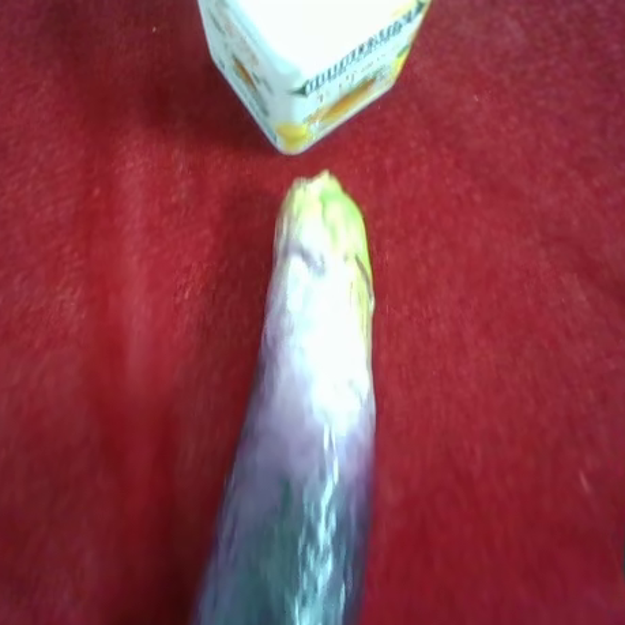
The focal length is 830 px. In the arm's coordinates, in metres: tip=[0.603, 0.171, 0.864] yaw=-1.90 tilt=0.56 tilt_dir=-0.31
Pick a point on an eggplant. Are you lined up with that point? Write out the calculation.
Eggplant: at (305, 448)
Spot straight below the gripper: (283, 493)
Error right in the picture ≈ 0.006 m
Error up in the picture ≈ 0.010 m
Picture right, in the arm's axes = (cos(yaw), sin(yaw)) = (cos(-1.90), sin(-1.90)) = (-0.323, -0.946)
Picture up, in the arm's axes = (-sin(yaw), cos(yaw)) = (0.946, -0.323)
Move = error right × picture right + error up × picture up = 0.006 × (-0.323, -0.946) + 0.010 × (0.946, -0.323) = (0.008, -0.009) m
New position = tip + move = (0.603, 0.171) + (0.008, -0.009) = (0.611, 0.162) m
Distance to move = √(0.008² + (-0.009)²) = 0.012 m
Lined up (within 0.02 m)? 0.012 < 0.02, so yes
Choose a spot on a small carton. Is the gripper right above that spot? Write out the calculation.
Small carton: at (313, 61)
Spot straight below the gripper: (283, 493)
Error right in the picture ≈ 0.009 m
Error up in the picture ≈ 0.088 m
Picture right, in the arm's axes = (cos(yaw), sin(yaw)) = (cos(-1.90), sin(-1.90)) = (-0.323, -0.946)
Picture up, in the arm's axes = (-sin(yaw), cos(yaw)) = (0.946, -0.323)
Move = error right × picture right + error up × picture up = 0.009 × (-0.323, -0.946) + 0.088 × (0.946, -0.323) = (0.080, -0.037) m
New position = tip + move = (0.603, 0.171) + (0.080, -0.037) = (0.683, 0.134) m
Distance to move = √(0.080² + (-0.037)²) = 0.088 m
Lined up (within 0.02 m)? 0.088 ≥ 0.02, so no
